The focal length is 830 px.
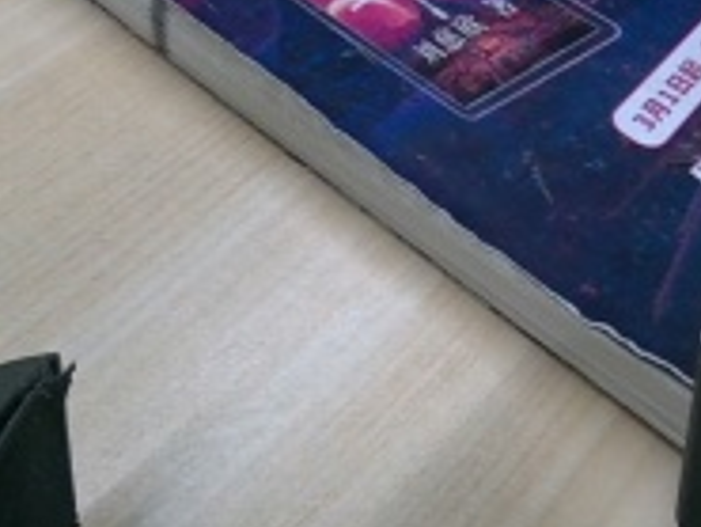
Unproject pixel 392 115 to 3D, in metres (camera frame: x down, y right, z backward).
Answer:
(-0.024, 0.007, -0.141)

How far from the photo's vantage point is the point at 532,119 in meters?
0.14

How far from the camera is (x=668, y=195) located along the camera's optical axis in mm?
139

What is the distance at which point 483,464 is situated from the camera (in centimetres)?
12.2

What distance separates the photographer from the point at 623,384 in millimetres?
125

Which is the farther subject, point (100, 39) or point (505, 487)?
point (100, 39)

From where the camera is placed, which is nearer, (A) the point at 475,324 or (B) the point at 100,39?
(A) the point at 475,324

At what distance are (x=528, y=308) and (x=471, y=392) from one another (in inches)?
0.61

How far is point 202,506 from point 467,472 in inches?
1.54

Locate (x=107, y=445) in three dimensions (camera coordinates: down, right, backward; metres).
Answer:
(0.026, -0.035, -0.116)

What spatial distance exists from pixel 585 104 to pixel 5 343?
10.5cm

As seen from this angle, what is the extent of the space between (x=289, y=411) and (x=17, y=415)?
0.05m

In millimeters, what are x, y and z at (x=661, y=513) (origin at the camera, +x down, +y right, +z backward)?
(37, 46, -121)

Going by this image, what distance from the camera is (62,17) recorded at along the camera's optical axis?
0.522 feet

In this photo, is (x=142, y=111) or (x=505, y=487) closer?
(x=505, y=487)

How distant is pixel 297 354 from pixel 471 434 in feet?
0.10

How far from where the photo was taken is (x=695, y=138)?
0.483 ft

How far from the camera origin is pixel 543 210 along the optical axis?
0.439ft

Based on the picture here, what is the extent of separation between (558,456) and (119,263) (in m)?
0.07

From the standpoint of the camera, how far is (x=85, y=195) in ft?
0.45

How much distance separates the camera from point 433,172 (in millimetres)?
135
